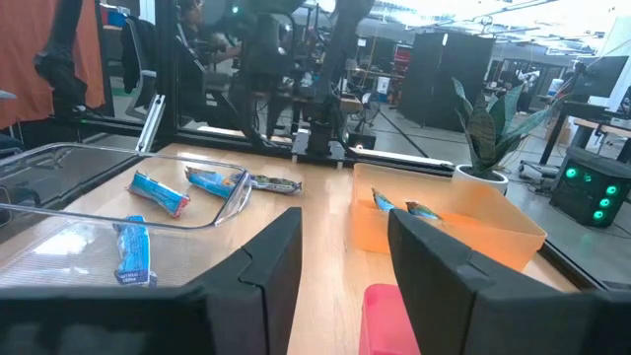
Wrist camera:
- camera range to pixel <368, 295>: 27.7 centimeters
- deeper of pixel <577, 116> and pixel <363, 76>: pixel <363, 76>
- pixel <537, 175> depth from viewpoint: 304.1 centimeters
